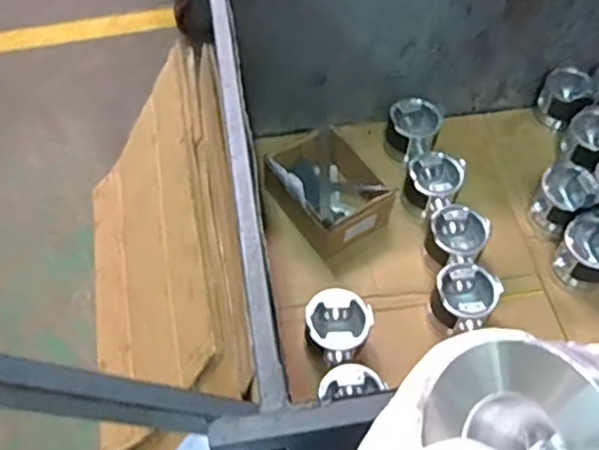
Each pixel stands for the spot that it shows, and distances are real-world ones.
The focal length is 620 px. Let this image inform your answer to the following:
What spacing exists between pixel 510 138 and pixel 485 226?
322 millimetres

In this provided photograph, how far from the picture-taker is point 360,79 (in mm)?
1171

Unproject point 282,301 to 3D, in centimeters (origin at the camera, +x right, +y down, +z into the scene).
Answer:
(-3.0, 12.9, 105.2)

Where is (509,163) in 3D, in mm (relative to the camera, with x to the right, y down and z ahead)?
(423, -124, 1242)

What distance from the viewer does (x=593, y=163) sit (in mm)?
1114

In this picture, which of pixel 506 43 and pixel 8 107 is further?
pixel 8 107

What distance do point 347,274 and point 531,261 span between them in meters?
0.332

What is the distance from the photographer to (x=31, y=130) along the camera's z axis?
1.505 m

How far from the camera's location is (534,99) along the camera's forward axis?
4.121 feet

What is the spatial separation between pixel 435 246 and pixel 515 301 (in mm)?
183

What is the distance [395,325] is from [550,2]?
0.634 meters

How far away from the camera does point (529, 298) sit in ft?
3.513

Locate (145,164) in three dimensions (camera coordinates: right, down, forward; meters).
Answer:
(-0.302, -0.118, 1.210)

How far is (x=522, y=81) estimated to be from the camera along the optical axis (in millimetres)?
1238

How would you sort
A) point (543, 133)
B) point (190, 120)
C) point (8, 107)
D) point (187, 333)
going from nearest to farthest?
point (187, 333), point (190, 120), point (543, 133), point (8, 107)

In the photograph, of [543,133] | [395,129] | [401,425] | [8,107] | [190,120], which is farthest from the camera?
[8,107]

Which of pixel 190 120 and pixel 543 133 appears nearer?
pixel 190 120

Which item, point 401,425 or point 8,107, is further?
point 8,107

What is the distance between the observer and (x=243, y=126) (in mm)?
670

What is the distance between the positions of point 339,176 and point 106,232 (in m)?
0.533

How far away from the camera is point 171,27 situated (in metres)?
1.723

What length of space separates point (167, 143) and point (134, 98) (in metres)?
0.607

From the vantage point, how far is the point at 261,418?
0.496 metres
